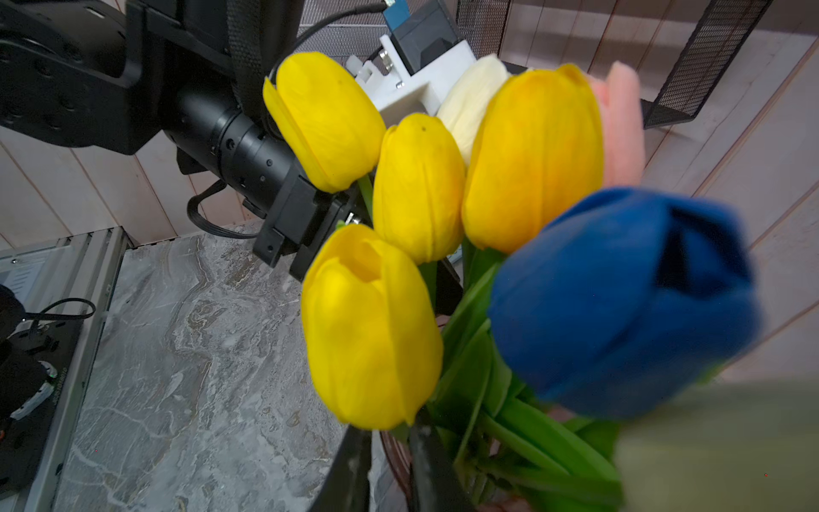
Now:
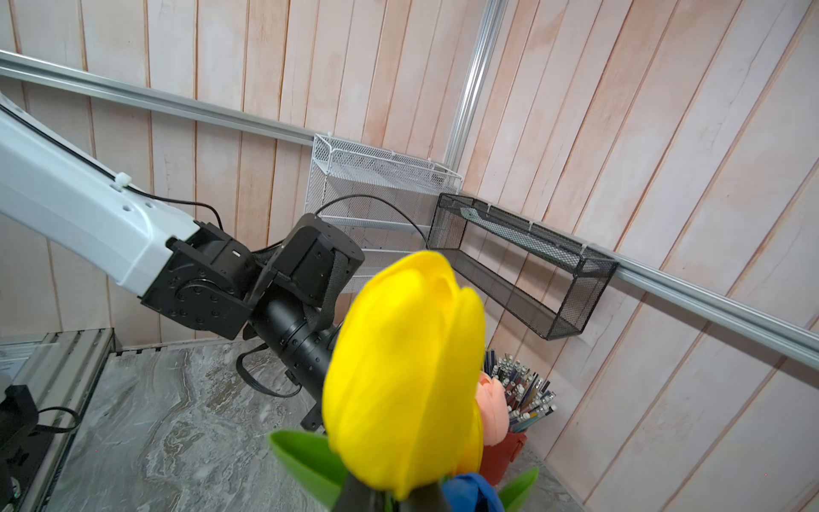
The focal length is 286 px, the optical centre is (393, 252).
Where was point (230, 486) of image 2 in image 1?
[260, 350]
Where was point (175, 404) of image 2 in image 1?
[194, 286]
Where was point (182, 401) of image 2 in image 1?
[200, 282]
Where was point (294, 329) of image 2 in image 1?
[225, 123]
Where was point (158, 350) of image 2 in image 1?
[170, 240]
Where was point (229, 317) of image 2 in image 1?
[96, 109]
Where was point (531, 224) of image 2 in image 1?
out of view
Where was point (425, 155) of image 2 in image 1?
out of view
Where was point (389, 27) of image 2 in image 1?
out of view
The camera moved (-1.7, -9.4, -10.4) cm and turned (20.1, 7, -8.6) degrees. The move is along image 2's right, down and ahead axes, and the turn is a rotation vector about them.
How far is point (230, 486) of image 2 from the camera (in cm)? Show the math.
Match in image 1: (260, 350)
Lens distortion: small, but non-square pixels can throw off triangulation
Estimated depth ~ 39.5 cm
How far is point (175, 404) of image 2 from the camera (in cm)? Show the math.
Match in image 1: (194, 286)
Lens distortion: small, but non-square pixels can throw off triangulation
Estimated depth ~ 47.9 cm
